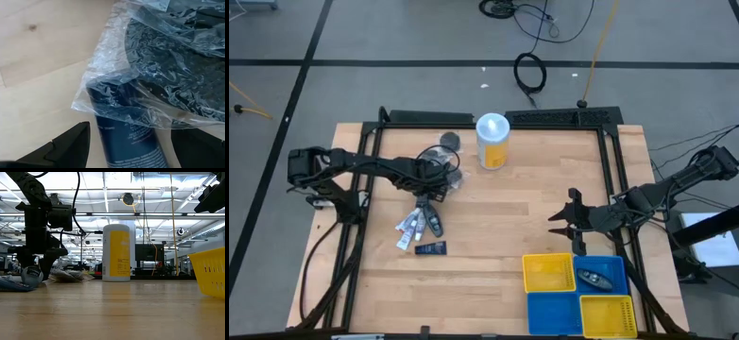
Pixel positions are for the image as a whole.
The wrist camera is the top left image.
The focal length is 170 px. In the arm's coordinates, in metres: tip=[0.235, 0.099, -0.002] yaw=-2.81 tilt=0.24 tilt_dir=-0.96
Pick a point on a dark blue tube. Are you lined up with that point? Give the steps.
Dark blue tube: at (127, 146)
Spot straight below the gripper: (129, 124)
Gap right in the picture ≈ 0.000 m
Gap up in the picture ≈ -0.007 m
Picture right, in the arm's axes = (cos(yaw), sin(yaw)) = (cos(-2.81), sin(-2.81)) = (-0.946, -0.326)
Picture up, in the arm's axes = (-sin(yaw), cos(yaw)) = (0.326, -0.946)
Move = gap right × picture right + gap up × picture up = 0.000 × (-0.946, -0.326) + (-0.007) × (0.326, -0.946) = (-0.002, 0.007) m
Target = tip + move = (0.235, 0.099) + (-0.002, 0.007) = (0.233, 0.106) m
Length of the move = √((-0.002)² + 0.007²) = 0.007 m
Lined up (within 0.02 m)? 0.007 < 0.02, so yes
